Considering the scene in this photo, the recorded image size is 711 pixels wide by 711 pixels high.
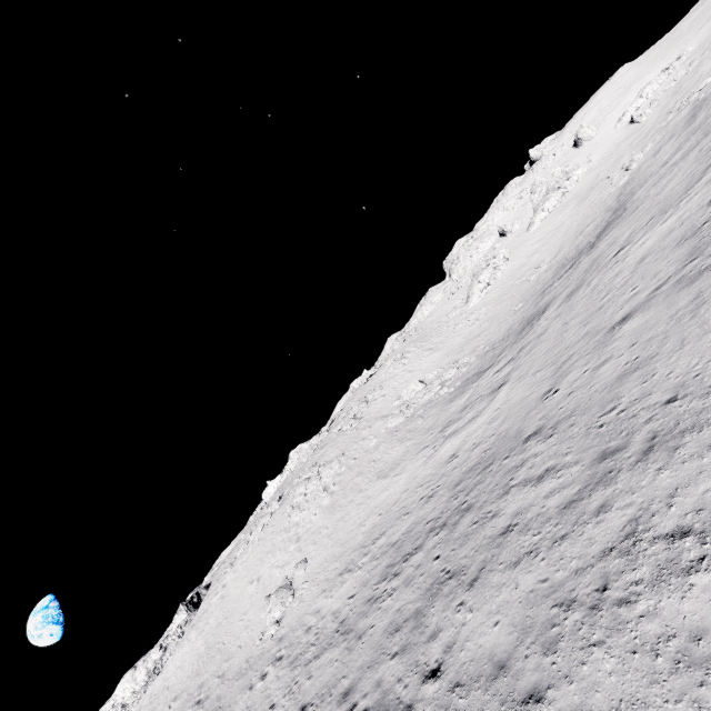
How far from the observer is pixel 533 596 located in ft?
26.8

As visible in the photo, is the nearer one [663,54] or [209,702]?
[209,702]

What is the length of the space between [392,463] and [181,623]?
1141 inches

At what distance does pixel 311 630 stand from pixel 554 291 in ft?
95.8

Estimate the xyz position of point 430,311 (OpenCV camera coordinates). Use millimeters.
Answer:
(13605, -7962, 64500)

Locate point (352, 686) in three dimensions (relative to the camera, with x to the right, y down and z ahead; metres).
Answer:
(-0.09, 10.79, 11.61)

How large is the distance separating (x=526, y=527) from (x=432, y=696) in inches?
188

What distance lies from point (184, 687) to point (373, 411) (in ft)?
90.5

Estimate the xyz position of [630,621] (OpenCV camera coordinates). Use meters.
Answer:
(4.70, 4.55, 6.08)

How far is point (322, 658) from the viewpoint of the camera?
15023 mm

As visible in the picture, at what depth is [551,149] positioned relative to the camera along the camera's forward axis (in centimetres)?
6544

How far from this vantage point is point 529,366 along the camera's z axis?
20.7 metres

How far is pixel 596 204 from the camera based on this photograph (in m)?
40.6

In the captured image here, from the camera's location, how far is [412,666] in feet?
32.2

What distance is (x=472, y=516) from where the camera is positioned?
13.2 m

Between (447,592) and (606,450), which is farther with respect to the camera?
(447,592)

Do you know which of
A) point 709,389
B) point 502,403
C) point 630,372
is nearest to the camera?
point 709,389

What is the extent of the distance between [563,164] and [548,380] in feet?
191

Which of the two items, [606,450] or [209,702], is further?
[209,702]

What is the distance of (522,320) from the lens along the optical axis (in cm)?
3123

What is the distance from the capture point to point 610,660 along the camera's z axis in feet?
19.2

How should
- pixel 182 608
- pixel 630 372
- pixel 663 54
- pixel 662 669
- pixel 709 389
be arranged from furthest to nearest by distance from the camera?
pixel 663 54
pixel 182 608
pixel 630 372
pixel 709 389
pixel 662 669

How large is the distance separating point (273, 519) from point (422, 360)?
82.3ft
